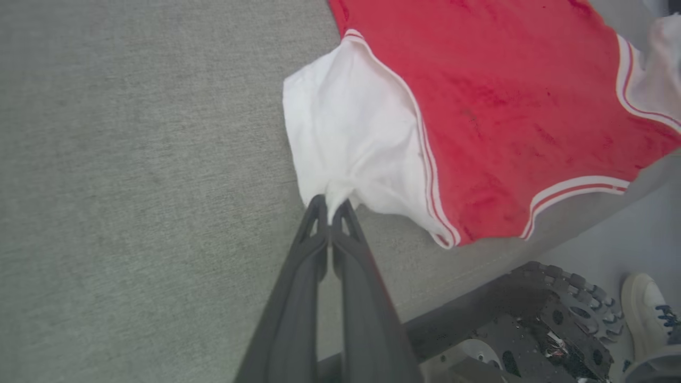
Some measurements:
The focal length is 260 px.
Input: Report the depth value at the surface at 291,109. Roughly is fine. Spell it out.
Output: one hundred fifty-one millimetres
Input: Report the depth value at the surface at 305,110. Roughly is fine. Spell it out.
Output: one hundred fifty-one millimetres
Input: Report the depth value at the surface at 280,73. Roughly is fine. Spell it out.
Output: one hundred seventy-three millimetres
Input: Report the depth value at the surface at 235,292. Roughly is fine. Spell it out.
Output: one hundred forty-four millimetres
Input: Report the depth value at the surface at 259,274. Roughly is fine. Spell it out.
Output: one hundred forty-eight millimetres
Input: Report the depth value at the surface at 562,91. Roughly is fine. Spell it out.
Output: two hundred twenty-nine millimetres
Input: what is distance between the surface at 280,73 and the surface at 235,292
Roughly is fine. Spell it out.
Output: one hundred thirty-nine millimetres
